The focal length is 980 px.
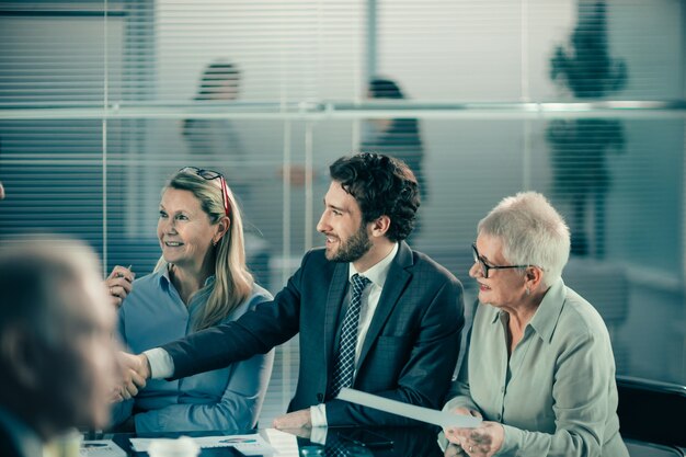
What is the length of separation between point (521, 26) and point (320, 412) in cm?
253

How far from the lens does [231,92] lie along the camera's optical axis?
4586 millimetres

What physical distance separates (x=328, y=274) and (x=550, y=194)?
6.11 feet

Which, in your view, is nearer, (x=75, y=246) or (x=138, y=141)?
(x=75, y=246)

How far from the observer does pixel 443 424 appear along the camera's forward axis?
242 cm

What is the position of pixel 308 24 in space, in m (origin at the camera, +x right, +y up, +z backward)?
(-0.16, 0.96, -4.60)

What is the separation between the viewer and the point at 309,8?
460 cm

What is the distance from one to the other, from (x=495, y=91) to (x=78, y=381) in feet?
12.6

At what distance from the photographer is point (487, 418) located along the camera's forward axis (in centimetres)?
277

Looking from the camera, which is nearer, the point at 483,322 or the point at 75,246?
the point at 75,246

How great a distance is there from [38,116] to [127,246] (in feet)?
2.39

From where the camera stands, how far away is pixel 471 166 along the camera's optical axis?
467cm

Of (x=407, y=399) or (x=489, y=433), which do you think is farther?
(x=407, y=399)

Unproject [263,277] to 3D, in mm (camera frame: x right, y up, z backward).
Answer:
(-375, -233, -4633)

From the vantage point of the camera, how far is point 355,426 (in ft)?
8.82

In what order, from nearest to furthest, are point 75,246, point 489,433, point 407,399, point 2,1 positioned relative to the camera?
point 75,246 → point 489,433 → point 407,399 → point 2,1

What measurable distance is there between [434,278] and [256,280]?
172cm

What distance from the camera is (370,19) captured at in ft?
15.1

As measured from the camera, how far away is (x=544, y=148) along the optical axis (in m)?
4.67

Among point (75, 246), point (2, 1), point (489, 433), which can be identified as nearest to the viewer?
point (75, 246)

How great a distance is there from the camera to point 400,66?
181 inches

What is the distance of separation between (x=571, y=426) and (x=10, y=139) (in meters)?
3.08

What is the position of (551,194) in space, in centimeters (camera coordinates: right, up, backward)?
(100, 16, -469)
